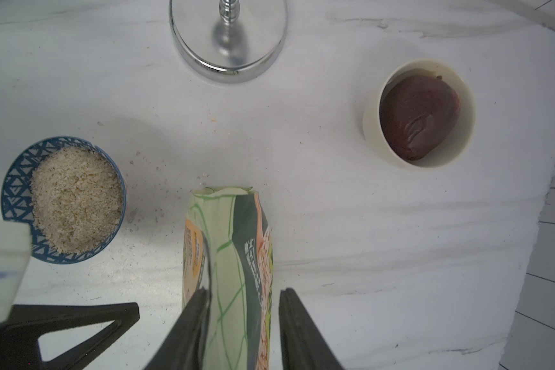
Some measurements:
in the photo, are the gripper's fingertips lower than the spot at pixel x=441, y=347 No
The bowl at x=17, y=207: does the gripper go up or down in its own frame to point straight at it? Down
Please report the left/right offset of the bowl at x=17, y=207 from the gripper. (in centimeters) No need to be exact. Left by 23 cm
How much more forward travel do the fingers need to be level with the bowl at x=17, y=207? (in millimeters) 113 mm
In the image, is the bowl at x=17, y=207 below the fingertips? No
